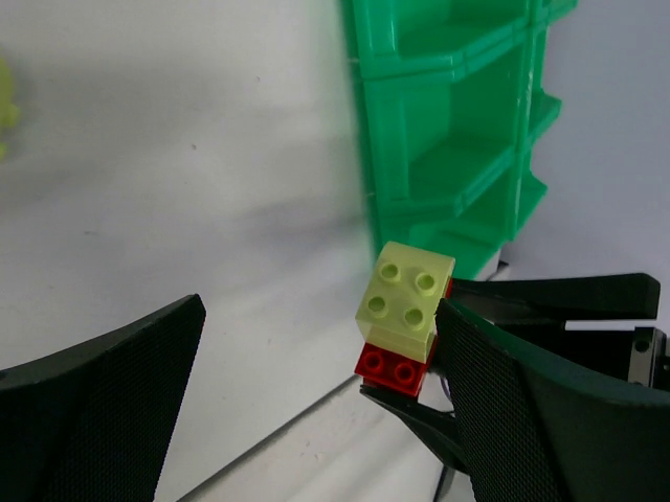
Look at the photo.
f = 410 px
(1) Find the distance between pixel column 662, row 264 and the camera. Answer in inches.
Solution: 25.0 inches
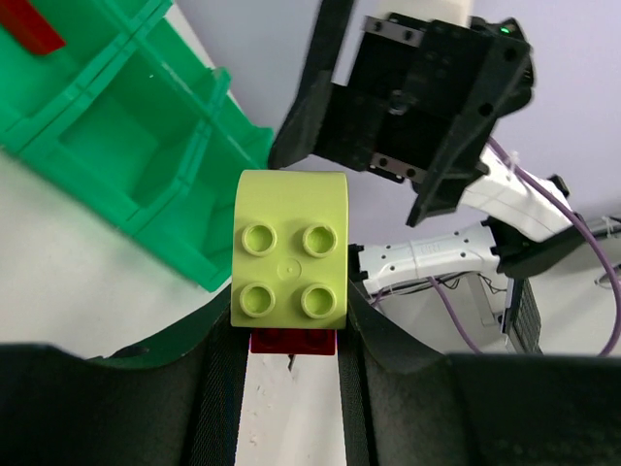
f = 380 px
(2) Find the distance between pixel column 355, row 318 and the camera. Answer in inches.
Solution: 3.9 inches
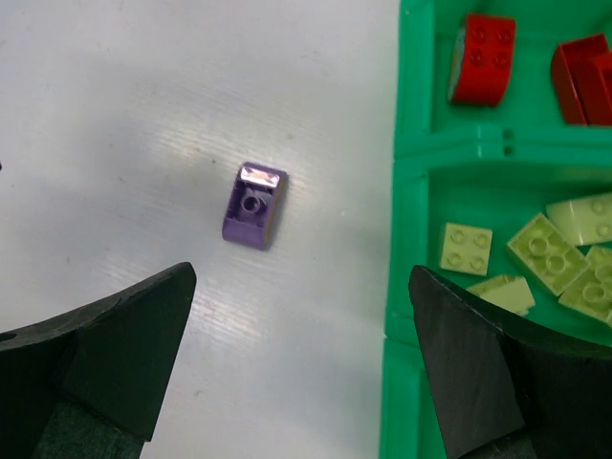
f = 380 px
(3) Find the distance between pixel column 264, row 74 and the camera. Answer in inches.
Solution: 11.7 inches
